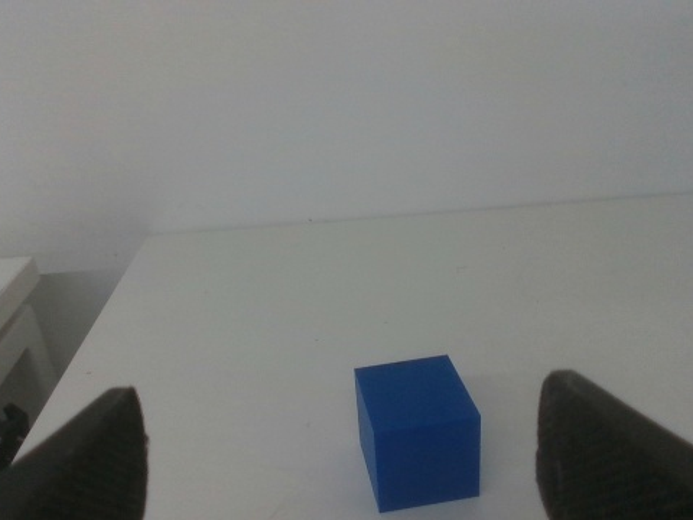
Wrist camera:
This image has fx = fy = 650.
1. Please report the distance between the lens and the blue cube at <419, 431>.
Looks like 29.2 centimetres.
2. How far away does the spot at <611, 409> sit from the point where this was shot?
It's roughly 9.8 centimetres from the lens.
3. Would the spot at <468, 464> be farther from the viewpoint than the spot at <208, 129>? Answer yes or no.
No
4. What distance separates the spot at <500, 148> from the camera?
62.1 centimetres or so.
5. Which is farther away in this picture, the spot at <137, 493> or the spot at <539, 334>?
It's the spot at <539, 334>.
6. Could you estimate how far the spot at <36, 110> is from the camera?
About 60.4 centimetres from the camera.
